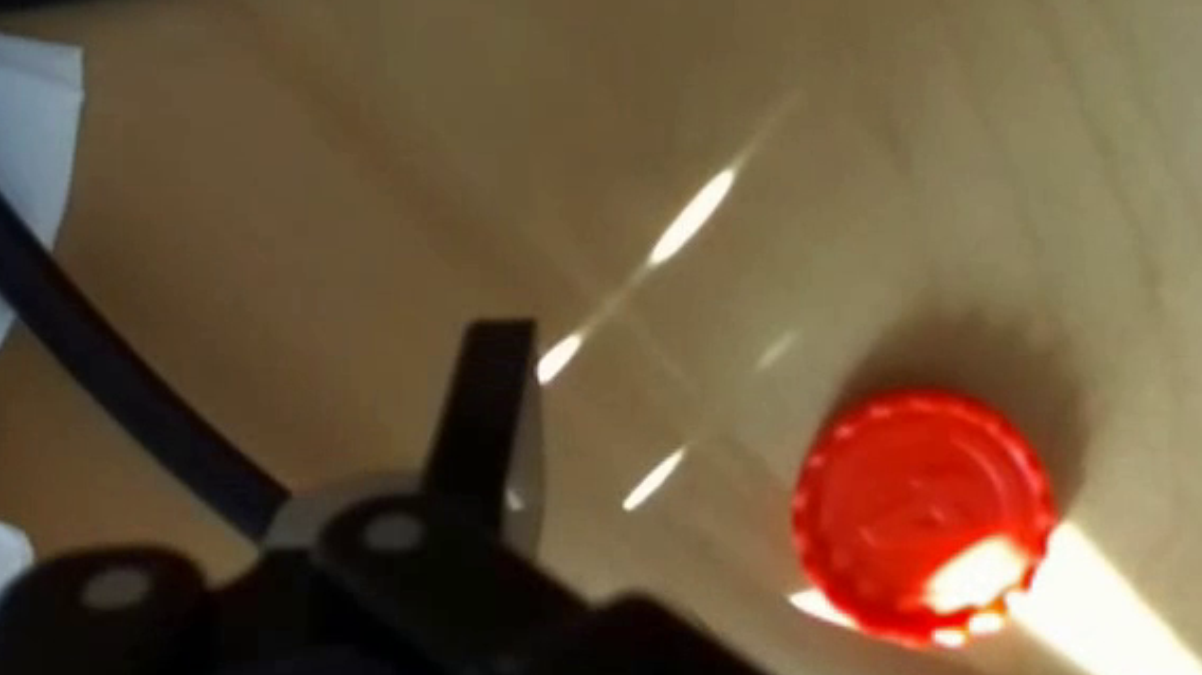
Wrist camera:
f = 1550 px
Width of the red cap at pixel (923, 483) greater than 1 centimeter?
yes

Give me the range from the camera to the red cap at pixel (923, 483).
about 0.187 meters

